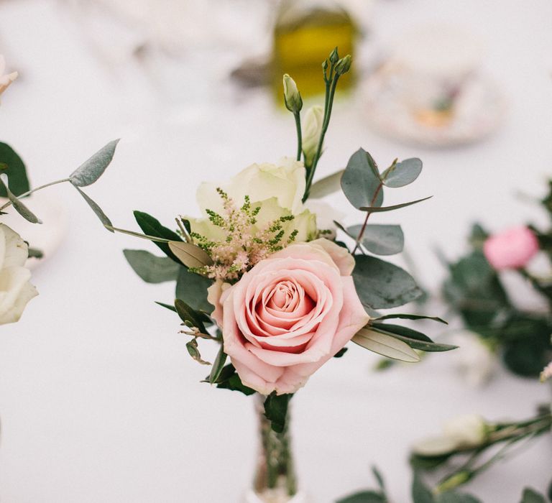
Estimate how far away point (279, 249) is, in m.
0.385
